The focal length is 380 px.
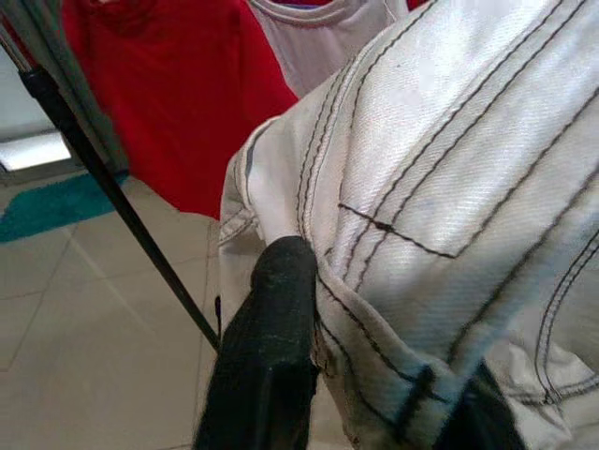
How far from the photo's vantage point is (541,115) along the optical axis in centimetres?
7.0

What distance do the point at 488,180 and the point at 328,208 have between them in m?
0.04

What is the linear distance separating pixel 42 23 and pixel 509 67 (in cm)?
137.9

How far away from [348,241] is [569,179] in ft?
0.14

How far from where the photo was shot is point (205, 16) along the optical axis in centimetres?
37.0

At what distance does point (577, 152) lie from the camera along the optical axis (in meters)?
0.06

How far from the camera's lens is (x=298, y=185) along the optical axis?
11.1 centimetres

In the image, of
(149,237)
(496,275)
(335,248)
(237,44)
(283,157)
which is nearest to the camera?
(496,275)

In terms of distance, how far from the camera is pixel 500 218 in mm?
65

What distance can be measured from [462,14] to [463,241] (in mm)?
61

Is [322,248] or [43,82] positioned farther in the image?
[43,82]

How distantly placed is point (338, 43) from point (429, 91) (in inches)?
13.77

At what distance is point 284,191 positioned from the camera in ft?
0.39

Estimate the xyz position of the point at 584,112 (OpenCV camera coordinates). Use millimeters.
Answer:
(50, -21, 67)

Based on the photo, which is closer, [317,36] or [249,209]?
[249,209]

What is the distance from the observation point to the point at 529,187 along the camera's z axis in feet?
0.21

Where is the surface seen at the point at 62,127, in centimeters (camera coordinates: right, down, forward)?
(-29.9, -12.7, 46.1)

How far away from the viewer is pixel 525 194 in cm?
6.4

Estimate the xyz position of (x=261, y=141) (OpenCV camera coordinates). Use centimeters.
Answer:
(-1.6, -3.2, 13.9)

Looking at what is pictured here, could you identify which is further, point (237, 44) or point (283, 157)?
point (237, 44)

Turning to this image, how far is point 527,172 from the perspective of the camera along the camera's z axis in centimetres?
6.6

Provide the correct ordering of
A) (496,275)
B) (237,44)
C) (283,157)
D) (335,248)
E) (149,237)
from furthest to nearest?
(149,237) → (237,44) → (283,157) → (335,248) → (496,275)
